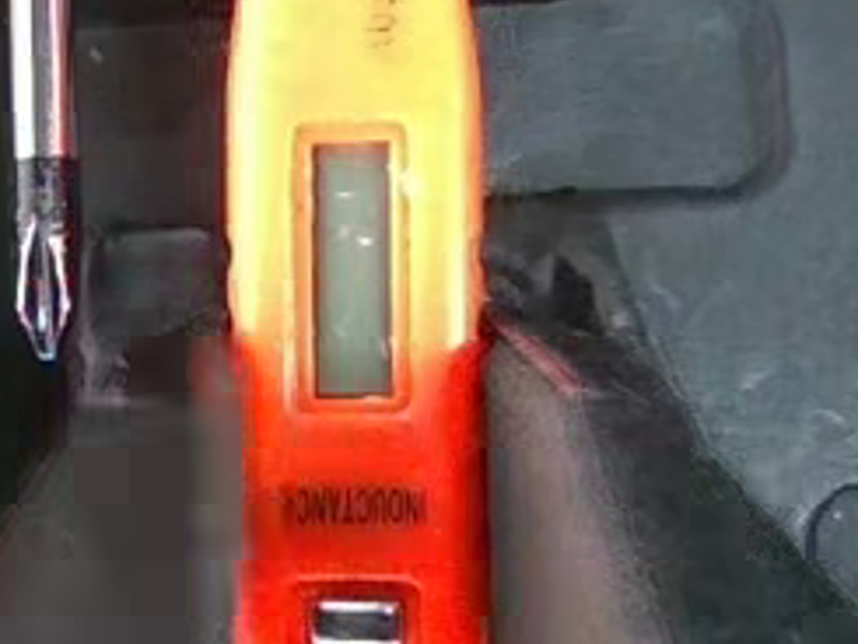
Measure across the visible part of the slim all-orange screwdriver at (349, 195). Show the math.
Physical size ≈ 1.6 cm
Edge pixels: (229, 197), (481, 194)
Apparent size = √((481 - 229)² + (197 - 194)²) = 252 px
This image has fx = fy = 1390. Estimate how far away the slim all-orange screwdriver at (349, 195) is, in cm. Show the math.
Depth = focal length × physical size / apparent size = 1390 × 1.6 / 252 = 8.8 cm
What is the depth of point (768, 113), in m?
0.12
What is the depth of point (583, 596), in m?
0.07
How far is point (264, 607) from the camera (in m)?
0.09
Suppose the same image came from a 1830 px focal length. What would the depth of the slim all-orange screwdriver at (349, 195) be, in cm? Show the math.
Depth = focal length × physical size / apparent size = 1830 × 1.6 / 252 = 11.6 cm
